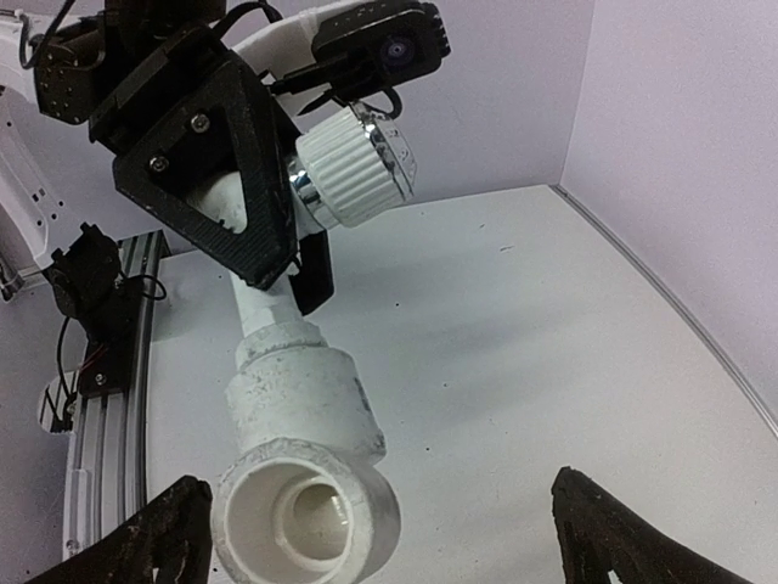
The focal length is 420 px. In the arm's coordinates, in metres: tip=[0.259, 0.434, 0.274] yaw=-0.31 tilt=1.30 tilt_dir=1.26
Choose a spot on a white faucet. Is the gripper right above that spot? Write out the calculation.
White faucet: at (304, 414)
Going straight down, the gripper lands at: (389, 502)
Gap right in the image ≈ -0.020 m
Gap up in the image ≈ 0.016 m
Image right, in the arm's axes = (cos(yaw), sin(yaw)) = (cos(-0.31), sin(-0.31)) = (0.952, -0.305)
Image up, in the arm's axes = (-sin(yaw), cos(yaw)) = (0.305, 0.952)
Move = gap right × image right + gap up × image up = -0.020 × (0.952, -0.305) + 0.016 × (0.305, 0.952) = (-0.014, 0.021) m
Target = tip + move = (0.259, 0.434) + (-0.014, 0.021) = (0.245, 0.455) m
Distance to move = √((-0.014)² + 0.021²) = 0.025 m
Lined up (within 0.02 m)? 0.025 ≥ 0.02, so no
